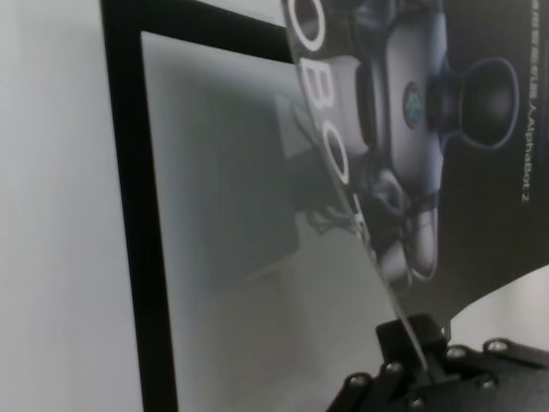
### The spot at pixel (8, 164) vs the spot at pixel (178, 327): is the first one farther from the camera? (yes/no)
no

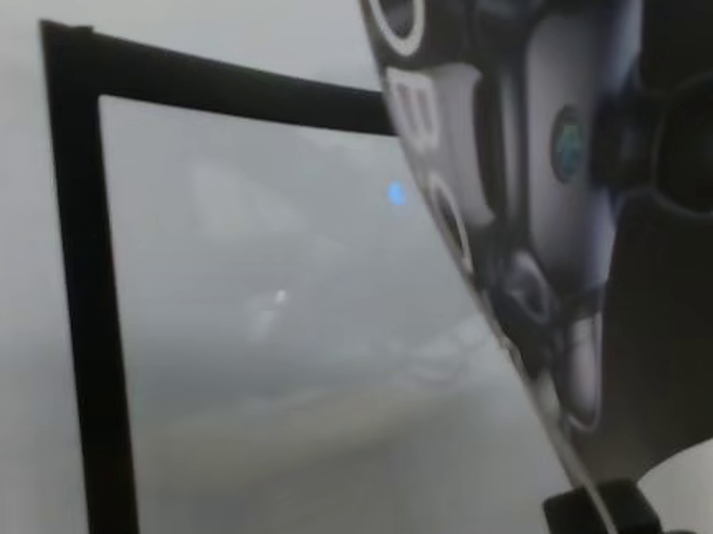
### The spot at pixel (285, 313) vs the spot at pixel (106, 192): is the first one farther from the camera? (yes/no)
yes

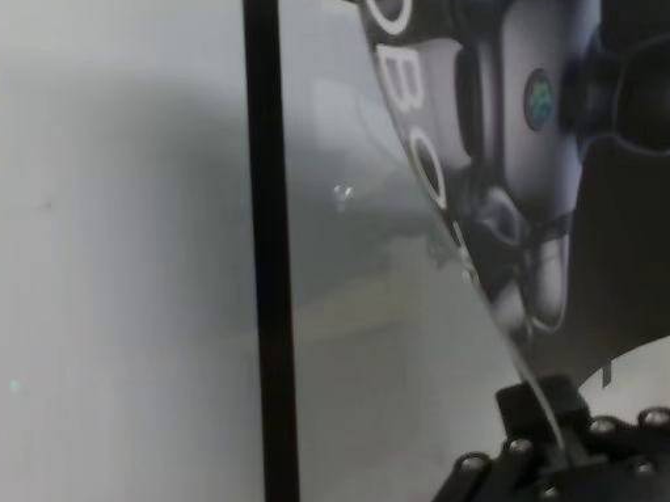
### The spot at pixel (151, 304) vs the spot at pixel (463, 274): is the first one farther from the camera? (yes/no)
no

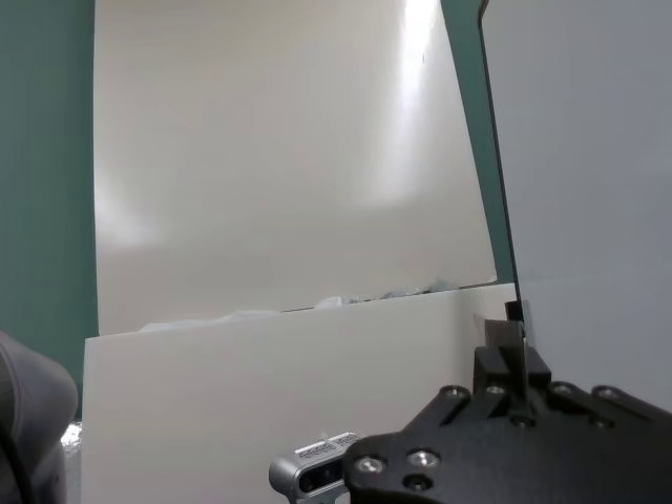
### The spot at pixel (633, 60) vs the spot at pixel (284, 127): is the first one farther from the camera? (yes/no)
no

